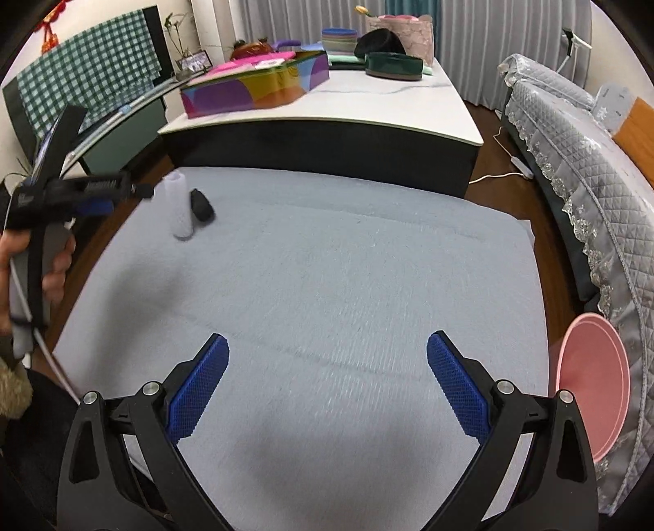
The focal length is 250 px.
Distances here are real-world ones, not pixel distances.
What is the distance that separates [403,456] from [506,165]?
51.05 inches

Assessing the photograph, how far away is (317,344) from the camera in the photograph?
228 millimetres

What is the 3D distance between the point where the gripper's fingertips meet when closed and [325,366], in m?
0.101

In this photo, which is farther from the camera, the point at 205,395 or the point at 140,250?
the point at 140,250

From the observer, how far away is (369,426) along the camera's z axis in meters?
0.181

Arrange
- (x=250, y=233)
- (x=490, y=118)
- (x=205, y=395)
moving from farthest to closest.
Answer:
(x=490, y=118), (x=250, y=233), (x=205, y=395)

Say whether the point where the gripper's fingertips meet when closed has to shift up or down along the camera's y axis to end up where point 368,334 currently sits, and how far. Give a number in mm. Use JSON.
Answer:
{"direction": "down", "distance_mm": 26}

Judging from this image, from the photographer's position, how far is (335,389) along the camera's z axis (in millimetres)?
203

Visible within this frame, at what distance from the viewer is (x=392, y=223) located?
0.307 metres

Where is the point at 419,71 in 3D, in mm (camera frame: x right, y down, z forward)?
(216, -462, 426)

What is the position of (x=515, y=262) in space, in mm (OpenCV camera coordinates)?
(246, -8, 260)

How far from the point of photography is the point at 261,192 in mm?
359

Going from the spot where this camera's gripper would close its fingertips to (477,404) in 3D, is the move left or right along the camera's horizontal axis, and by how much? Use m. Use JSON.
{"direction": "right", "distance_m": 0.047}

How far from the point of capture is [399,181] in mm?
342

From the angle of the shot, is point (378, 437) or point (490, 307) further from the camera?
point (490, 307)

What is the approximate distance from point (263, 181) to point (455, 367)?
37.4 cm

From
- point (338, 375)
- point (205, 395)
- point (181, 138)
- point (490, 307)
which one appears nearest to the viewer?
point (205, 395)

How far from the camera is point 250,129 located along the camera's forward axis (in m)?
0.339

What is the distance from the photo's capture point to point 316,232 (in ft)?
1.005

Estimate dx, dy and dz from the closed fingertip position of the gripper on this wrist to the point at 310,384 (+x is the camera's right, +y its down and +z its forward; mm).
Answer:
(-15, 67, 77)

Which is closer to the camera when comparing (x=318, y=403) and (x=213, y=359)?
(x=213, y=359)

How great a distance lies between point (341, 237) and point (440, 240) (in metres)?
0.124

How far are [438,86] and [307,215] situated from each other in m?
0.460

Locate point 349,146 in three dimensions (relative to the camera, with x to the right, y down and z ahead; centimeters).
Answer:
(3.2, -17.0, 32.2)

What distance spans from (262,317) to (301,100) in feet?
1.143

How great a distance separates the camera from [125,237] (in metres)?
0.345

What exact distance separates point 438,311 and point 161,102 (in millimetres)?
1625
